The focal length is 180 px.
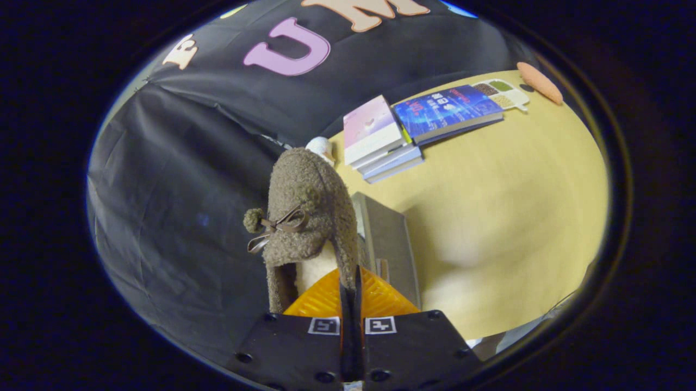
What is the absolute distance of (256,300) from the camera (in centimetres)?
58.6

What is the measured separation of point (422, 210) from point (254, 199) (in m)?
0.70

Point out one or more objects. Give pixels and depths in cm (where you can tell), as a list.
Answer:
- blue book [448,111]: 33.3 cm
- fuzzy brown slipper shoe [304,212]
- yellow wooden table [505,206]: 24.9 cm
- small compartment tray [503,92]
- grey storage box [387,239]: 25.8 cm

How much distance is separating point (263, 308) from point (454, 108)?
1080 millimetres

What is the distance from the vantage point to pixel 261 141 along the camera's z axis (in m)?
0.80

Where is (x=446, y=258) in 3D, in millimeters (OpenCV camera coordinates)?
(179, 123, 297)

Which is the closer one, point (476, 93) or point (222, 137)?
point (476, 93)

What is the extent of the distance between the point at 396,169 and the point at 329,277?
14.59 inches

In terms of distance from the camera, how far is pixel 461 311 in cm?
22.6

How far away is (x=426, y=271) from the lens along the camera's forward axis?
1.016ft

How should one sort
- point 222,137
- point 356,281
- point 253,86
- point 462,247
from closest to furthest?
point 356,281, point 462,247, point 253,86, point 222,137

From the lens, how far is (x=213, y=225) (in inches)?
21.41

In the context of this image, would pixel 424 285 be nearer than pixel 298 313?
No

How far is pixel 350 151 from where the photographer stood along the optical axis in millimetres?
437

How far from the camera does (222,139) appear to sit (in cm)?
61.1

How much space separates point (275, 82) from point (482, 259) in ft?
3.05

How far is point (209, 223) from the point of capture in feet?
1.74

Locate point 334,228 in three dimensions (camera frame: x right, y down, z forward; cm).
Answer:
(-1.3, 2.1, 12.5)
